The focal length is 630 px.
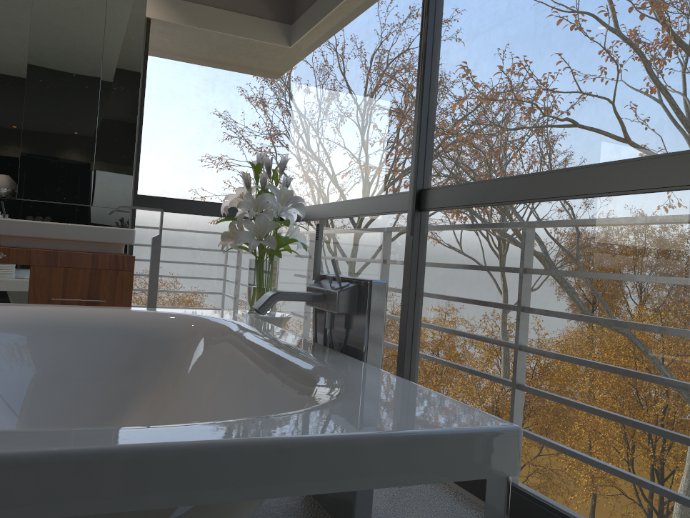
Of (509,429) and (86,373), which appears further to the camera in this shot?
(86,373)

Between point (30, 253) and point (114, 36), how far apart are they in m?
1.45

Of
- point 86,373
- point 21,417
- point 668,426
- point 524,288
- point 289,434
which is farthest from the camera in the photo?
point 668,426

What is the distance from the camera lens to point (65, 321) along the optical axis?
242cm

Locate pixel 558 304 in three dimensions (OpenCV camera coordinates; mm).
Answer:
(1034, 221, 3052)

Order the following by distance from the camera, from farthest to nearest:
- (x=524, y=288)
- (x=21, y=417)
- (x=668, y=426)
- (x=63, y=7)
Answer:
1. (x=668, y=426)
2. (x=524, y=288)
3. (x=63, y=7)
4. (x=21, y=417)

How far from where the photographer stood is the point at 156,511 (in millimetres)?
1050

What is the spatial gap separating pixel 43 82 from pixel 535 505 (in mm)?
3410

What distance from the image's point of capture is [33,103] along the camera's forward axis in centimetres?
366

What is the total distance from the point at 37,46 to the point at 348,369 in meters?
3.15

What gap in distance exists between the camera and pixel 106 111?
383 centimetres

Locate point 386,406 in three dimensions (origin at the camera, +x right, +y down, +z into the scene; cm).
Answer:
(7, 27, 116)

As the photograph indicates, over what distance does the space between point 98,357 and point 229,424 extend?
5.44ft

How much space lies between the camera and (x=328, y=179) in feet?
18.2

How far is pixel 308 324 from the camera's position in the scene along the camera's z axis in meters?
7.60

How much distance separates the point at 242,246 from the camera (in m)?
3.08

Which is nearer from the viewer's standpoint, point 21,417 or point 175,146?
point 21,417

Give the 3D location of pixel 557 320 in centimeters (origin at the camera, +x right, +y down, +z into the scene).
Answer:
(103, 30, 306)

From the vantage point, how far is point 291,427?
0.97 m

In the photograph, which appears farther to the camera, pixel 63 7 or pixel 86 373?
pixel 63 7

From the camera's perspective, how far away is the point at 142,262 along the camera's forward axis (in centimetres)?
620

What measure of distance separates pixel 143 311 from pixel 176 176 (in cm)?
411

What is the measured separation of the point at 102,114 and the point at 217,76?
2981 mm
